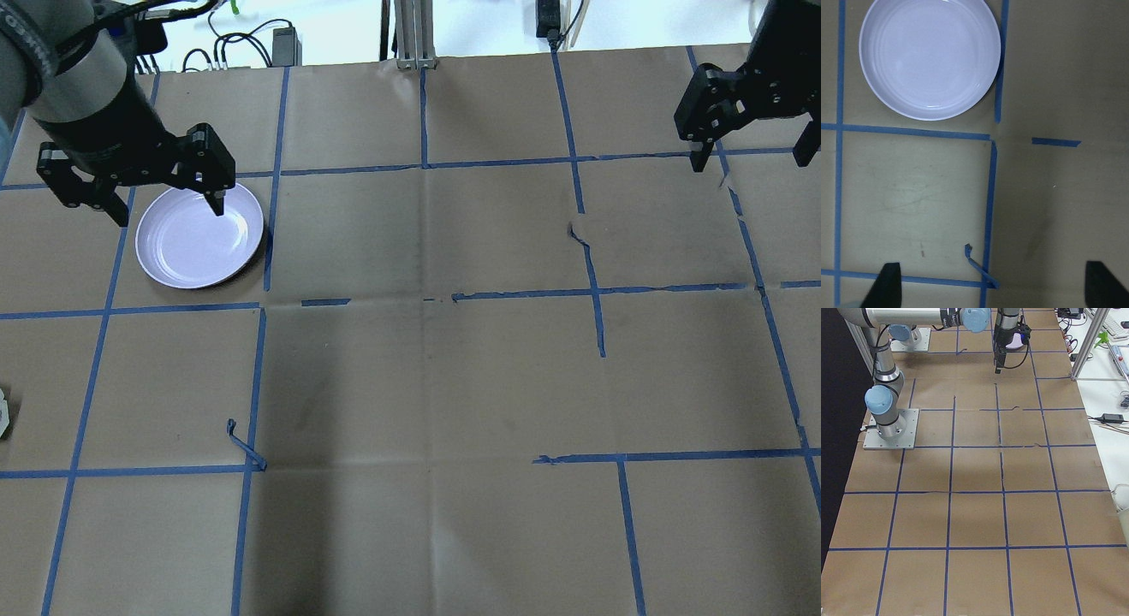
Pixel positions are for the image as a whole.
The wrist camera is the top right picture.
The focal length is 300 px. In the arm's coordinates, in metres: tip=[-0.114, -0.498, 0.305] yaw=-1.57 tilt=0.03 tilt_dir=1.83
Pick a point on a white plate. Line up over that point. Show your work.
White plate: pixel (929, 58)
Where the gripper would land: (985, 171)
Offset right in the image ≈ -0.080 m
Offset up in the image ≈ 0.170 m
Image right, in the arm's axes = (cos(yaw), sin(yaw)) = (cos(-1.57), sin(-1.57)) = (0.001, -1.000)
Image up, in the arm's axes = (-sin(yaw), cos(yaw)) = (1.000, 0.001)
Move = offset right * image right + offset up * image up = -0.080 * (0.001, -1.000) + 0.170 * (1.000, 0.001) = (0.170, 0.080) m
Target = tip + move = (-0.114, -0.498) + (0.170, 0.080) = (0.056, -0.418) m
Distance to move = sqrt(0.170^2 + 0.080^2) = 0.188 m
Lined up before moving (within 0.02 m)? 0.188 >= 0.02, so no
